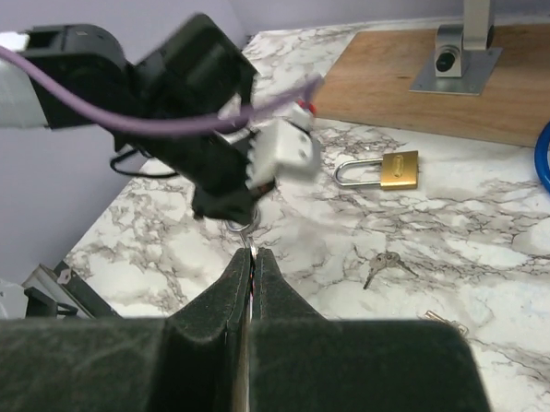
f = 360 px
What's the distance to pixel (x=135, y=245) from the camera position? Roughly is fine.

Roughly 63 centimeters.

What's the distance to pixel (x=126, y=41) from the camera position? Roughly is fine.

Roughly 74 centimeters.

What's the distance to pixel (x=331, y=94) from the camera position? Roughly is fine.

Roughly 62 centimeters.

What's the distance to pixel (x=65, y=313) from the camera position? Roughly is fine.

Roughly 56 centimeters.

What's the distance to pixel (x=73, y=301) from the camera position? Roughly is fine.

Roughly 62 centimeters.

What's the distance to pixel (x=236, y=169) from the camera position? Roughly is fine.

Roughly 36 centimeters.

